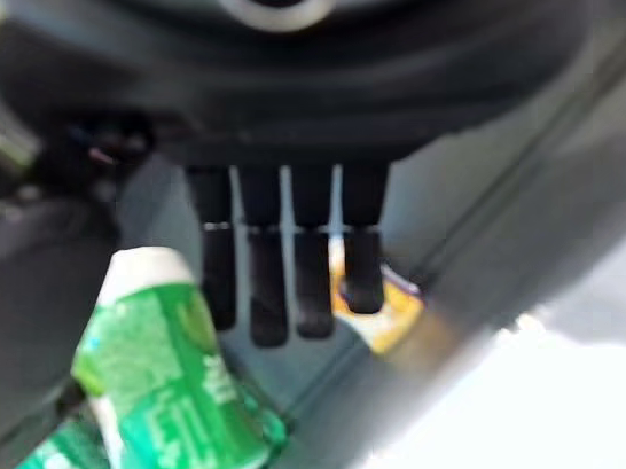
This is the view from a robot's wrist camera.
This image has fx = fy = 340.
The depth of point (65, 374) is 7.7 cm.
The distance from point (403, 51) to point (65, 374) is 9.5 cm.
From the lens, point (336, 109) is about 5.7 cm away.
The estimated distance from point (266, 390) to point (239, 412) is 30.1 cm.
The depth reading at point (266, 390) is 38.3 cm.
